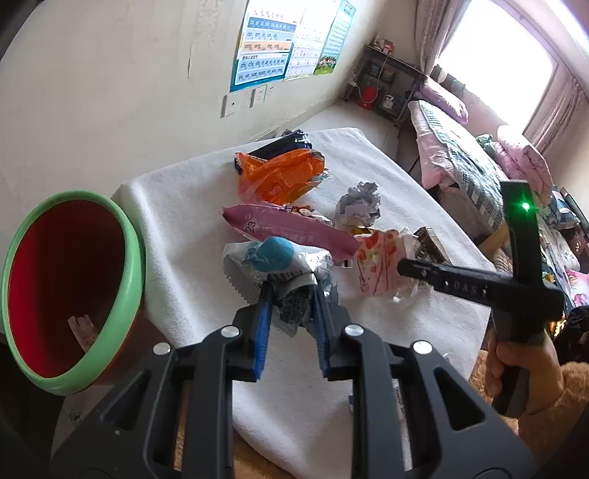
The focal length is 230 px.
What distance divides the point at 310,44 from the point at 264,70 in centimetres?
40.4

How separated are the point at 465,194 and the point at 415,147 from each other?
3.573 feet

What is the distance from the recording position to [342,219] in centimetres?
28.7

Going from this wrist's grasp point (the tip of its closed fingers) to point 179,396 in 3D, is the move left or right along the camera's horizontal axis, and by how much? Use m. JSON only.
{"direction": "left", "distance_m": 0.039}

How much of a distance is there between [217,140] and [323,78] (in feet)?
3.438

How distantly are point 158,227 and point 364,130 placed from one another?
190.7 cm

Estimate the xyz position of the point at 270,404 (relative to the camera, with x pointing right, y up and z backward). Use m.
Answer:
(-0.021, -0.155, -0.161)

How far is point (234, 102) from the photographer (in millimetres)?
710

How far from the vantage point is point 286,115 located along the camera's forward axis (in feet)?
3.948

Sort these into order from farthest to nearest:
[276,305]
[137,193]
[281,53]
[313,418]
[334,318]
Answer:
[281,53], [137,193], [313,418], [276,305], [334,318]

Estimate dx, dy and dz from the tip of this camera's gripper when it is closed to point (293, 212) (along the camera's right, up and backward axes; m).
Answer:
(0.000, 0.056, -0.111)

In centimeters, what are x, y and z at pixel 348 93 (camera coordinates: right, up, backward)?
(59.5, 151.1, -207.6)

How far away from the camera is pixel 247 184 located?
0.950 feet

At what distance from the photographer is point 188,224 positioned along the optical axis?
0.824ft

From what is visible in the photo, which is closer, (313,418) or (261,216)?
(313,418)

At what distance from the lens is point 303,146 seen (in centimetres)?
32.5

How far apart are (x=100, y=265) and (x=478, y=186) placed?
3.038 feet

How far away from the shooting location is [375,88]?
202.6 centimetres

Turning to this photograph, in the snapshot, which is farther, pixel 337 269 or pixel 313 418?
pixel 337 269

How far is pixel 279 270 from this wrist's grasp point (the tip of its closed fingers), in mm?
25

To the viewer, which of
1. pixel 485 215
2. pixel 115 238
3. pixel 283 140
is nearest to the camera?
pixel 115 238

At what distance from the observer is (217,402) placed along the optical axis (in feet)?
0.151

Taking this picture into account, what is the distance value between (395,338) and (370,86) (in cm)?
262.0

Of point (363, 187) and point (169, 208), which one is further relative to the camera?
point (363, 187)

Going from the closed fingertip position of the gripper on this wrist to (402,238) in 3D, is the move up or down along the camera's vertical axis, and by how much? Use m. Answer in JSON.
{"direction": "up", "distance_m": 0.027}

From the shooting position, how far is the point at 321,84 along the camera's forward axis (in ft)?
4.493

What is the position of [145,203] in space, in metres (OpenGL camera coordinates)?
(-0.188, 0.036, -0.243)
